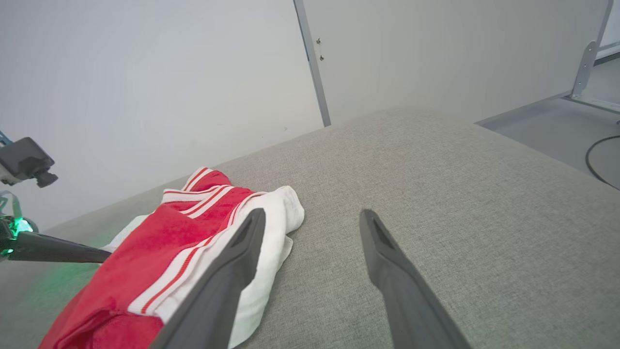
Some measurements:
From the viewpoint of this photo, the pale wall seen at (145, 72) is 0.487m away.
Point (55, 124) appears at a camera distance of 0.485m.
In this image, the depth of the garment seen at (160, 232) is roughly 0.196m.
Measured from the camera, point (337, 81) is 0.629m away.
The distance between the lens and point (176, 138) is 0.565m.
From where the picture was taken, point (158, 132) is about 0.549m away.
